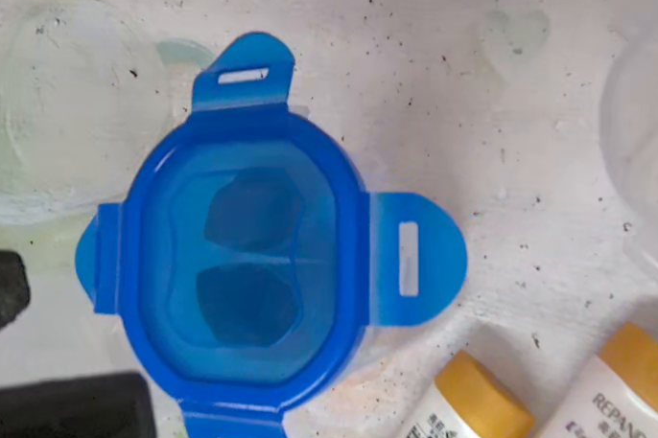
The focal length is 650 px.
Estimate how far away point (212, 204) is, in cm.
20.2
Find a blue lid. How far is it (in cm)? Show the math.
Position in the image: (246, 264)
Endpoints: (150, 155), (351, 354)
Size in the image = sqrt((351 - 150)^2 + (354 - 155)^2) = 283 px
Physical size: about 8.6 cm
Depth = focal length * physical size / size in the image = 650 * 8.6 / 283 = 19.8 cm
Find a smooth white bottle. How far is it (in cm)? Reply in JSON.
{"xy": [464, 431], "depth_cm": 27.9}
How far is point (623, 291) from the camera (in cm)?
28.1
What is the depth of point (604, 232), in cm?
28.6
